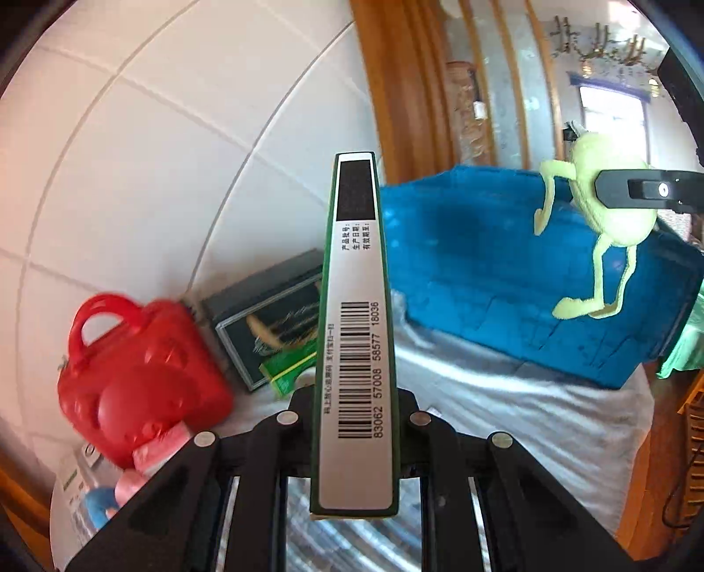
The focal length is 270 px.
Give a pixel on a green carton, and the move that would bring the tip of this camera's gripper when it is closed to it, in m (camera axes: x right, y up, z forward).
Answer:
[291,370], offset (-0.104, -0.094, 0.330)

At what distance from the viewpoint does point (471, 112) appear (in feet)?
3.300

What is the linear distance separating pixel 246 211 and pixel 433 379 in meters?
0.550

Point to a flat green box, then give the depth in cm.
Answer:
(355, 335), 7.2 cm

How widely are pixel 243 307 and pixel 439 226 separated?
34.0 centimetres

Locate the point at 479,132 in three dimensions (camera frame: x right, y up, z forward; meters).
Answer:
(0.648, 0.822, 1.054)

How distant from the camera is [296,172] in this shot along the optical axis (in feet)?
2.183

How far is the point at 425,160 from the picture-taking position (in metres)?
0.855

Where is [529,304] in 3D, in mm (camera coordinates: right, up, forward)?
(263, -11, 334)

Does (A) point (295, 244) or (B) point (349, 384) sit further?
(A) point (295, 244)

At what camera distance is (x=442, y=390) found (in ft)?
1.388

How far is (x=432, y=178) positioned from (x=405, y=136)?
1.085 feet

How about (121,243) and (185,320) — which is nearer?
(185,320)

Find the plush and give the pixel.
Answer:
(622,226)

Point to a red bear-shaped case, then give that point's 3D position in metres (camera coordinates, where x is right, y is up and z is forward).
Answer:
[132, 374], at (-0.303, -0.108, 0.275)

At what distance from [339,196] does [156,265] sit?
0.546m

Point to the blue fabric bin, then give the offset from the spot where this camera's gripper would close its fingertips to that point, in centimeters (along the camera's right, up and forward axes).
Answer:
(506,273), offset (22.4, 6.9, 21.0)

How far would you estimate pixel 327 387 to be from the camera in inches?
2.55

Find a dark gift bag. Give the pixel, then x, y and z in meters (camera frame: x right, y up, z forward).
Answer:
[269,317], at (-0.142, -0.035, 0.460)

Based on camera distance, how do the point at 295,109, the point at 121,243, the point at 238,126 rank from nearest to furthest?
the point at 121,243, the point at 238,126, the point at 295,109

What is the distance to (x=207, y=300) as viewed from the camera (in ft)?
1.526

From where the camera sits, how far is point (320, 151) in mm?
702

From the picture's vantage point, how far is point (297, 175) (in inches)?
26.48
